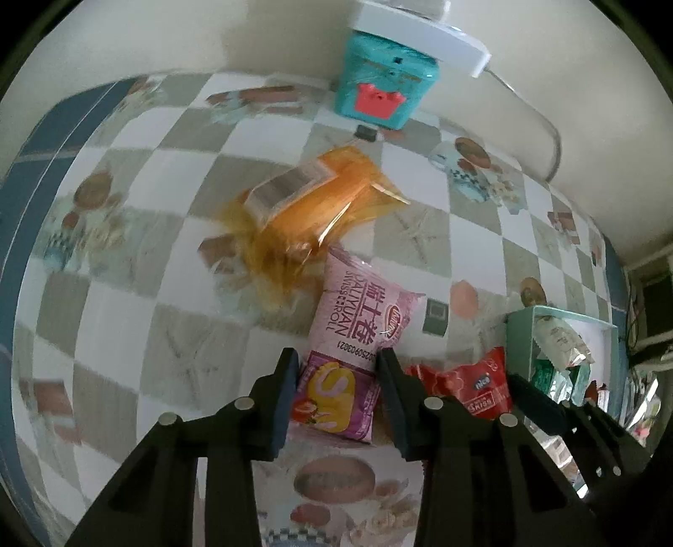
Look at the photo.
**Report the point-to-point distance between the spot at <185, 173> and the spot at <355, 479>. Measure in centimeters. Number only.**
24.9

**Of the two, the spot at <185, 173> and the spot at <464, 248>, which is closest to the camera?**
spot at <185, 173>

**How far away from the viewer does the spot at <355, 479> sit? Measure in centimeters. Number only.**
13.4

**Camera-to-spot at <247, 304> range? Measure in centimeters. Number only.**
14.9

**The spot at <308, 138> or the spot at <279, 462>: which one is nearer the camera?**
spot at <279, 462>

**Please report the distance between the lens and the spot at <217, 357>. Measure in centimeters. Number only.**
13.7

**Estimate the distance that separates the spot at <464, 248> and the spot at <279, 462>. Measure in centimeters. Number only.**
21.0

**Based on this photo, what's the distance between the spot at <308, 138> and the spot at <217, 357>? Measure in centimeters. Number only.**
18.3

